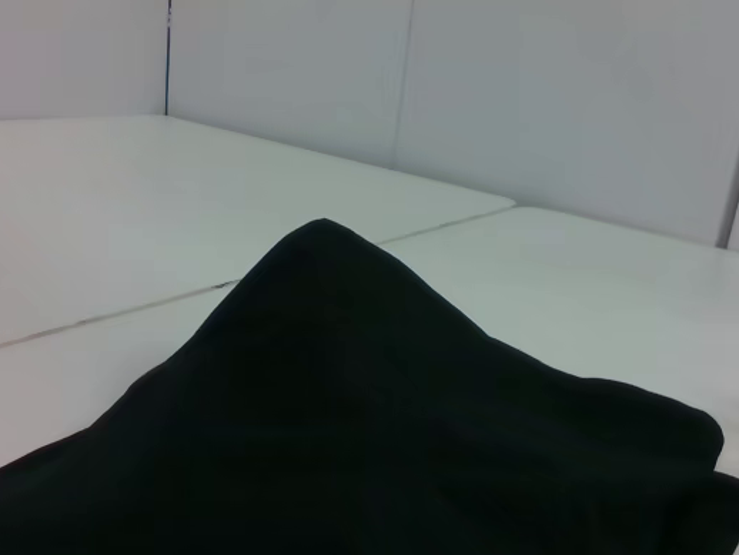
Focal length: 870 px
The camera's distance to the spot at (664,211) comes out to 86.7 cm.
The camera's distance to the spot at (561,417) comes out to 41.3 cm.
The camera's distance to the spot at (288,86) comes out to 109.0 cm.
